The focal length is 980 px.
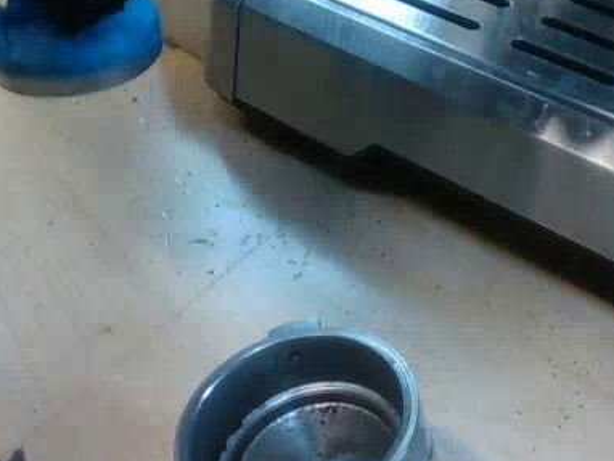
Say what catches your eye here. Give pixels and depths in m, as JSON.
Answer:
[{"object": "metal holder", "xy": [304, 440], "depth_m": 0.251}, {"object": "espresso machine", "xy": [511, 61], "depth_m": 0.296}]

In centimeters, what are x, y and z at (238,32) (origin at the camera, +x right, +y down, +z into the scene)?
(-2.4, -6.9, 34.7)

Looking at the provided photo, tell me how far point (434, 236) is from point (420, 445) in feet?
0.391

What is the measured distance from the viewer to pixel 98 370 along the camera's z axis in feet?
0.970

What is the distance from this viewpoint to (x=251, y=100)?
0.357 m

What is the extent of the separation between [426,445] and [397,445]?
1.4 cm

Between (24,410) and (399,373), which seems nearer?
(399,373)

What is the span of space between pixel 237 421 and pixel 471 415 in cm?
6.8

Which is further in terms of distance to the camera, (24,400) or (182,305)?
(182,305)

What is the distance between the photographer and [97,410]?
0.933ft

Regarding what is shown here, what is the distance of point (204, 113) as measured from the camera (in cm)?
38.6

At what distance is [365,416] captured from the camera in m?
0.253

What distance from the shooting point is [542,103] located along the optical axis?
282mm

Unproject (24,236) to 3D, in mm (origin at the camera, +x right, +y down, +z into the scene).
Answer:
(-97, 2, 342)

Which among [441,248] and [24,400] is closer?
[24,400]

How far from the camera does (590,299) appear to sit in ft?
0.984

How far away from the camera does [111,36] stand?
276 mm

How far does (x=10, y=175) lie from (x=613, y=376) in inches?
8.85
